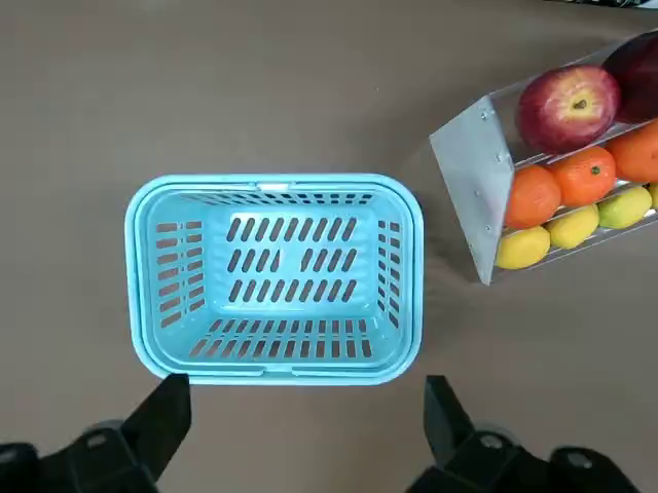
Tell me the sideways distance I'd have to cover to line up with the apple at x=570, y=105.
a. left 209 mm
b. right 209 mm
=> b
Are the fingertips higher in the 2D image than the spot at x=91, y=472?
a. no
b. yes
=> b
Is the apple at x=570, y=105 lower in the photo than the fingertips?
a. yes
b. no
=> b
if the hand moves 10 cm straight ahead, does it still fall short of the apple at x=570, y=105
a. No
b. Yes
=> b
